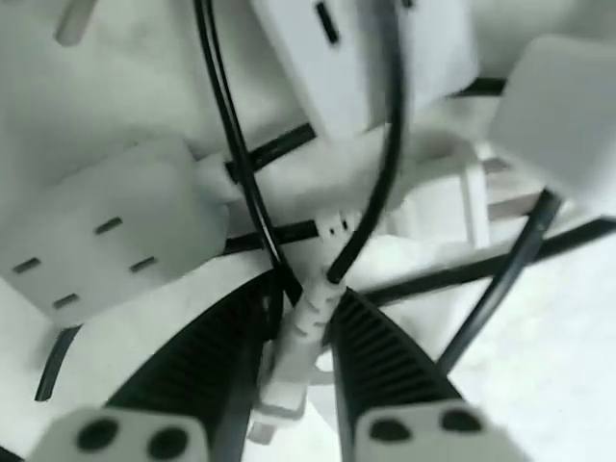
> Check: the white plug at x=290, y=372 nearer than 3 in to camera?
No
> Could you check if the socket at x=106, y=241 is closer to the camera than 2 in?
No
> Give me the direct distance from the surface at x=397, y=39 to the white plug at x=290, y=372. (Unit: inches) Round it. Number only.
3
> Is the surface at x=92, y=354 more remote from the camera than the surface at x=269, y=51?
Yes
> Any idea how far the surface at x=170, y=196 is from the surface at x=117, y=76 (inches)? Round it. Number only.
1
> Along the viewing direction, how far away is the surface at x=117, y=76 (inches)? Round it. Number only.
4
